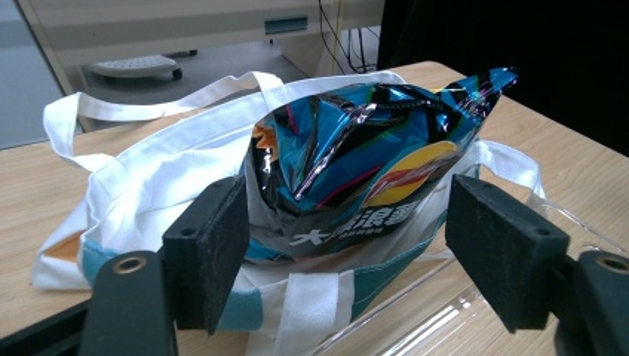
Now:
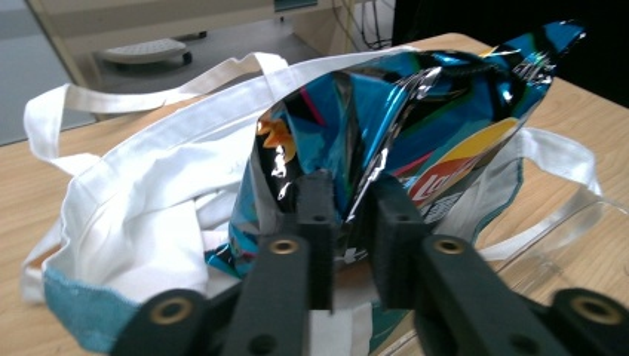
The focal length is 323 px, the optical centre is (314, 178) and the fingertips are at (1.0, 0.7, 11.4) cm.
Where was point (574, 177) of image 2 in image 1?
[522, 182]
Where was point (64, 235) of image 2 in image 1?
[93, 217]
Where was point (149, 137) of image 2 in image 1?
[156, 142]
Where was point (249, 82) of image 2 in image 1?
[249, 97]
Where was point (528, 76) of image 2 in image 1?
[468, 109]
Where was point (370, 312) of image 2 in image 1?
[352, 278]
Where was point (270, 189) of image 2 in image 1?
[258, 182]
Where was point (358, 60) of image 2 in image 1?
[345, 81]
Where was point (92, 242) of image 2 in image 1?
[108, 230]
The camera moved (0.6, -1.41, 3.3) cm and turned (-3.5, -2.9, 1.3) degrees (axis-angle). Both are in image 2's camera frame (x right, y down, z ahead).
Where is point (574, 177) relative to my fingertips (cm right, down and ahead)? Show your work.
Match in image 1: (522, 182)
Lens distortion: small
Corrected for the turn = (522, 182) rotated by (3.5, 2.9, -1.3) degrees = (546, 157)
Shift in x = 546 - 574 = -28 px
Pixels from centre = 546 - 314 = 232 px
Depth = (focal length * move right - pixels from centre * move ahead) / shift = (323 * 0.6 - 232 * 3.3) / (-28) = (193.8 - 765.6) / (-28) = -571.8 / (-28) = 20.4 cm
Right of the camera: about 16.6 cm
Down from the camera: about -0.1 cm
From the fingertips = (right, down, depth) - fingertips = (16.6, -0.1, 20.4) - (1.0, 0.7, 11.4) = (15.6, -0.8, 9.0) cm
Between the fingers? no
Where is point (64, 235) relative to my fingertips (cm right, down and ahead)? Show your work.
Match in image 1: (93, 217)
Lens distortion: small
Corrected for the turn = (93, 217) rotated by (3.5, 2.9, -1.3) degrees = (118, 201)
Shift in x = 118 - 64 = 54 px
Pixels from centre = 118 - 314 = -196 px
Depth = (focal length * move right - pixels from centre * move ahead) / shift = (323 * 0.6 - (-196) * 3.3) / 54 = (193.8 - (-646.8)) / 54 = 840.6 / 54 = 15.6 cm
Right of the camera = (x - centre x) * depth / focal length = (64 - 314) * 15.6 / 323 = -12.1 cm
Down from the camera = (y - centre y) * depth / focal length = (235 - 178) * 15.6 / 323 = 2.8 cm
From the fingertips = (right, down, depth) - fingertips = (-12.1, 2.8, 15.6) - (1.0, 0.7, 11.4) = (-13.1, 2.1, 4.2) cm
Between the fingers? no
